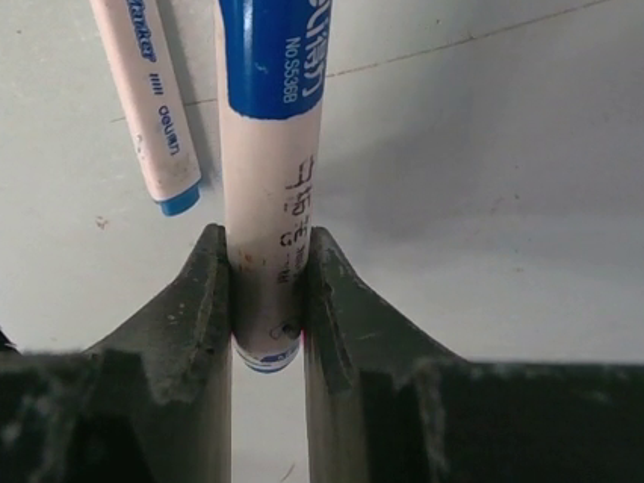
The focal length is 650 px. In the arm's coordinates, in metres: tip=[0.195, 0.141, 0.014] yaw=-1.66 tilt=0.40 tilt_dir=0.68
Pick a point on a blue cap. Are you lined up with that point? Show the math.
Blue cap: pixel (176, 203)
Spot straight below the gripper: (283, 206)
Gap right in the picture ≈ -0.023 m
Gap up in the picture ≈ 0.004 m
Picture right, in the arm's axes = (cos(yaw), sin(yaw)) = (cos(-1.66), sin(-1.66)) = (-0.089, -0.996)
Picture up, in the arm's axes = (-sin(yaw), cos(yaw)) = (0.996, -0.089)
Move = gap right × picture right + gap up × picture up = -0.023 × (-0.089, -0.996) + 0.004 × (0.996, -0.089) = (0.006, 0.023) m
Target = tip + move = (0.195, 0.141) + (0.006, 0.023) = (0.201, 0.164) m
Distance to move = √(0.006² + 0.023²) = 0.024 m
Lined up (within 0.02 m)? 0.024 ≥ 0.02, so no
